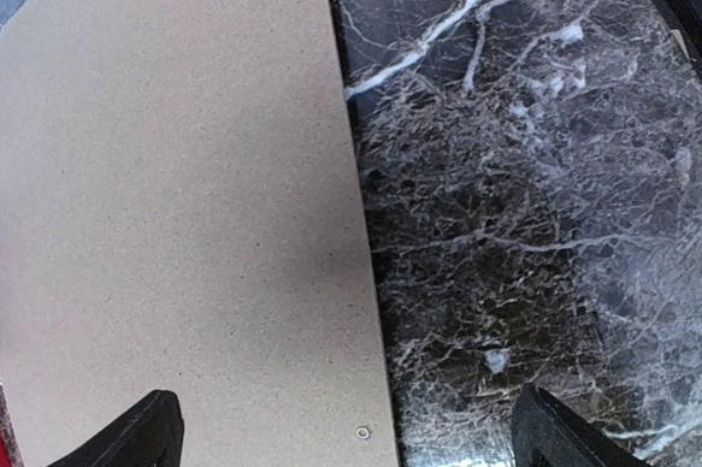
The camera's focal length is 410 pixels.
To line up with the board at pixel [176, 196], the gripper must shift left.
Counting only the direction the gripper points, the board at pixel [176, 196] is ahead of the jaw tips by 8.3 cm.
